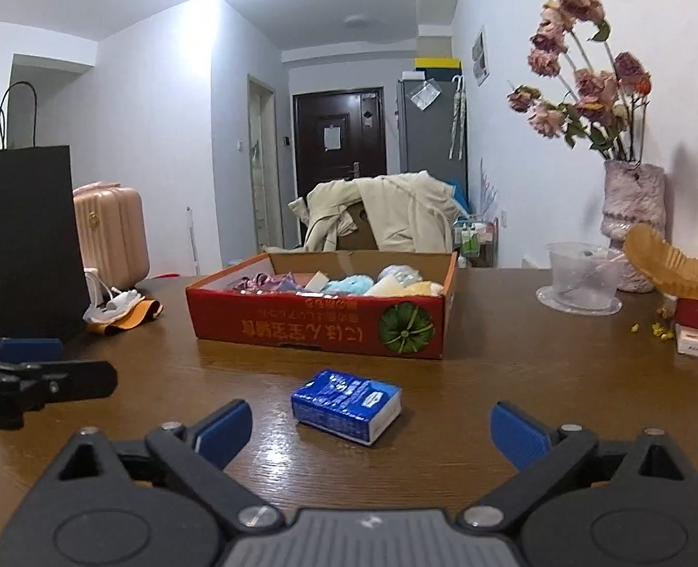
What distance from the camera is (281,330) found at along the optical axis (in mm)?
442

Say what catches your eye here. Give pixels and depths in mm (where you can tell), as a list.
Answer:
- clear glass bowl (579, 276)
- black bag (22, 245)
- blue tissue pack (346, 406): 280 mm
- amber dish (680, 267): 447 mm

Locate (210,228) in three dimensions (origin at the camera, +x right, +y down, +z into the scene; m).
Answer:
(-1.128, -0.454, 2.964)

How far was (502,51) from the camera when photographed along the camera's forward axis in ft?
5.178

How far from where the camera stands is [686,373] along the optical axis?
0.293 meters

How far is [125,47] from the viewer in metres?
2.596

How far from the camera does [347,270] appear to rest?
2.100 ft

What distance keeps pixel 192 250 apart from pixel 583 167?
9.496 feet

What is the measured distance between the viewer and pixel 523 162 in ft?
4.971

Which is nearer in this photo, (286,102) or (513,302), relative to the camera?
(513,302)

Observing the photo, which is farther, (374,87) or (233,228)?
(374,87)

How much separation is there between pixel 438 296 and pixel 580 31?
1.003 metres

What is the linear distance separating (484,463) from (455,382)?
0.380 ft

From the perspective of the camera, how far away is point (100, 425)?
0.299 meters

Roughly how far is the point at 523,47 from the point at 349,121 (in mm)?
3626

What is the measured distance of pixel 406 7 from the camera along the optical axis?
10.121ft

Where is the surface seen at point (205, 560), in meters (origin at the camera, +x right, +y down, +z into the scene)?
(-0.021, 0.038, 0.041)

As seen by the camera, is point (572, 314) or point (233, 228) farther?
point (233, 228)
